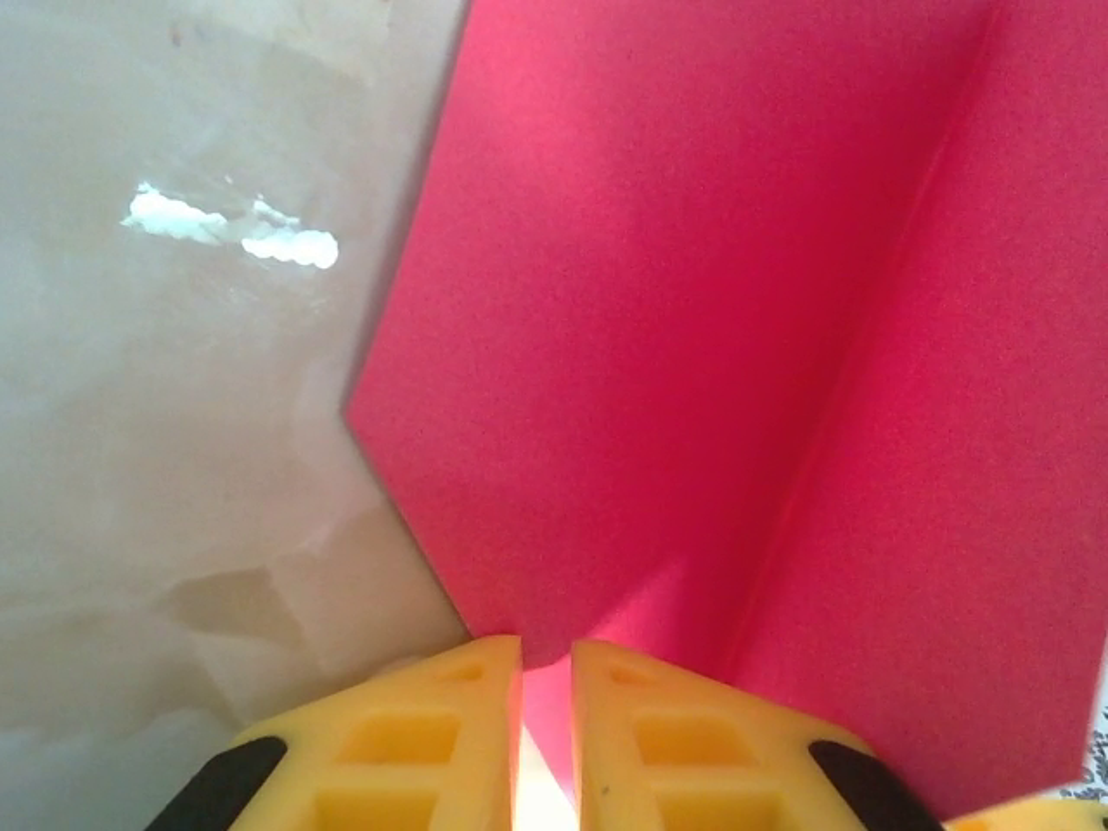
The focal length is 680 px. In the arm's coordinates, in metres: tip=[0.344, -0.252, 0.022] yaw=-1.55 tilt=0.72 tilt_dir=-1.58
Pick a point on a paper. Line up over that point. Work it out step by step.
Paper: at (695, 347)
Where the gripper would land: (540, 662)
Offset right in the image ≈ 0.025 m
Offset up in the image ≈ 0.041 m
Image right, in the arm's axes = (cos(yaw), sin(yaw)) = (cos(-1.55), sin(-1.55)) = (0.021, -1.000)
Image up, in the arm's axes = (-sin(yaw), cos(yaw)) = (1.000, 0.021)
Move = offset right * image right + offset up * image up = 0.025 * (0.021, -1.000) + 0.041 * (1.000, 0.021) = (0.042, -0.024) m
Goal = tip + move = (0.344, -0.252) + (0.042, -0.024) = (0.386, -0.276) m
Length of the move = sqrt(0.042^2 + (-0.024)^2) = 0.048 m
Already lined up (within 0.02 m)? 0.048 >= 0.02, so no
